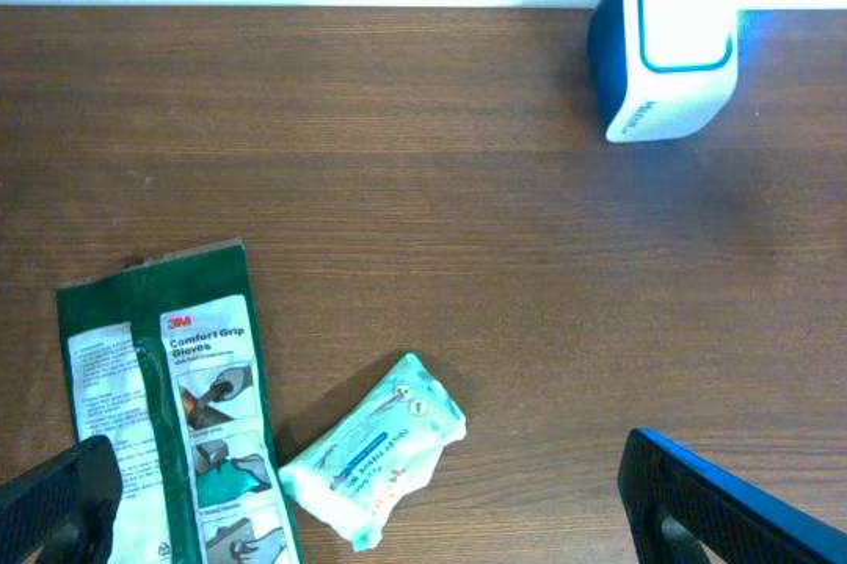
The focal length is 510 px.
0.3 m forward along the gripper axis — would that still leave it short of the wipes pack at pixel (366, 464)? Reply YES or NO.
NO.

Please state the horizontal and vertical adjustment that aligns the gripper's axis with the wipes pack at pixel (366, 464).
0.004 m to the left, 0.170 m down.

